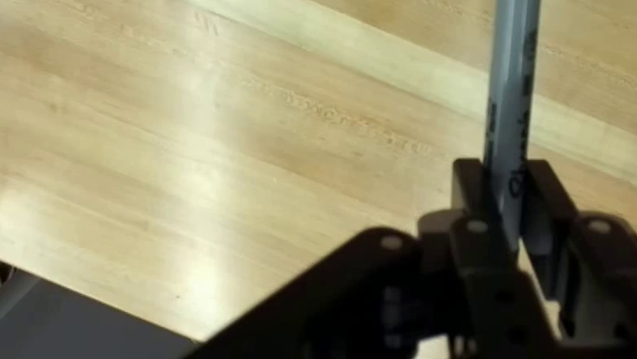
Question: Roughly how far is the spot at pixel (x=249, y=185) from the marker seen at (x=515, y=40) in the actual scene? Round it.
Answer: Straight line: 25 cm.

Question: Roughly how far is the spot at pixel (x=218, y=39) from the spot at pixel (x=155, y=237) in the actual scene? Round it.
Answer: Straight line: 16 cm.

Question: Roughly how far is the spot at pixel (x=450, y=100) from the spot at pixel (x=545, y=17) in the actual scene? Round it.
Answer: Straight line: 6 cm.

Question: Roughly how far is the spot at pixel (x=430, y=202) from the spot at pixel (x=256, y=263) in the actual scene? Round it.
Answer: Straight line: 13 cm.

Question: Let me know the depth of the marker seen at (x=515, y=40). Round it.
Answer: 14 cm.

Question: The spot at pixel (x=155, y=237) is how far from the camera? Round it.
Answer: Roughly 42 cm from the viewpoint.

